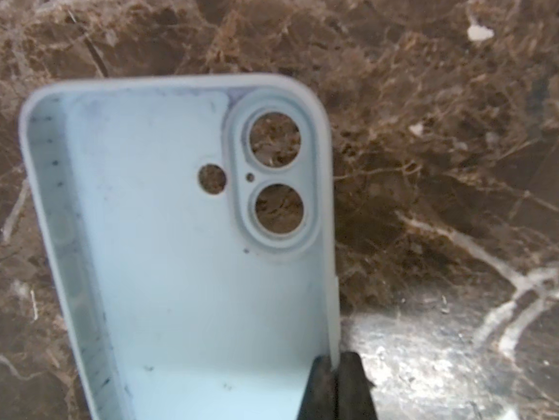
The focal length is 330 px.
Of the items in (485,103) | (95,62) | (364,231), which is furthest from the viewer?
(95,62)

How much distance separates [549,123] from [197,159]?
111 mm

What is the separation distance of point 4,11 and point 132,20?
5.3 centimetres

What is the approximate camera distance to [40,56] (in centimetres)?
13.6

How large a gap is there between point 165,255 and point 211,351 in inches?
1.46

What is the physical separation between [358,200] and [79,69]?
0.365 ft

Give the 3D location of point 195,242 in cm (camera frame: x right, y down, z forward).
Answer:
(-2.8, 1.0, 12.2)

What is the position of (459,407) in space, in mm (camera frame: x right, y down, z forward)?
(63, 65, 110)

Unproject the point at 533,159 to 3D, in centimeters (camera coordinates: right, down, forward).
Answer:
(7.7, -1.4, 8.6)

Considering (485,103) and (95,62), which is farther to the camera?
(95,62)

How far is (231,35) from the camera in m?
0.110

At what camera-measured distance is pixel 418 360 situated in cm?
11.1

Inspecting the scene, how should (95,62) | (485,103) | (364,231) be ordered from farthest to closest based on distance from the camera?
1. (95,62)
2. (364,231)
3. (485,103)

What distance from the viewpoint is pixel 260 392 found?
0.129 metres

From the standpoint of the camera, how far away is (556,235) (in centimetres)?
8.8

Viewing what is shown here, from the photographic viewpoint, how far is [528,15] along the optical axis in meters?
0.079

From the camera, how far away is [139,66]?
0.123 m

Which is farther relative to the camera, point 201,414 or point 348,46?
point 201,414

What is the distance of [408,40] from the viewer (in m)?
0.091

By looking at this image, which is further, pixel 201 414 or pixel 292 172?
pixel 201 414

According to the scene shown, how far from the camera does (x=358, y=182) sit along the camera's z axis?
4.16 inches

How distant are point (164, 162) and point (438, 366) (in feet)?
0.375
